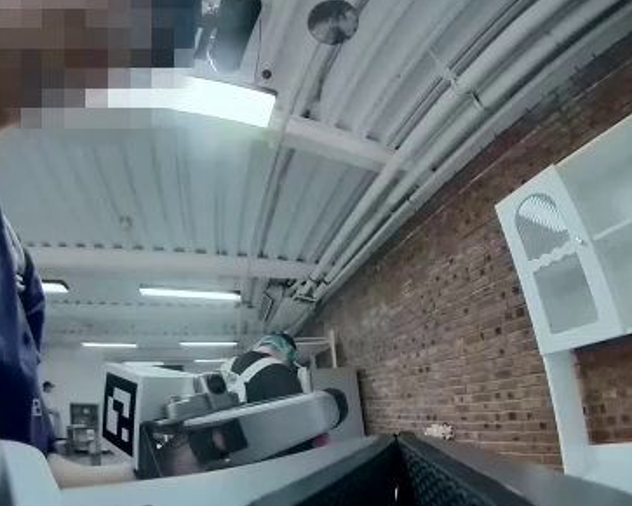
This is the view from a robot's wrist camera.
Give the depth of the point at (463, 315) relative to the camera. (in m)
1.36

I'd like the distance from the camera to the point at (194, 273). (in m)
3.08

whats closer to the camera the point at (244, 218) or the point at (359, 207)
point at (359, 207)

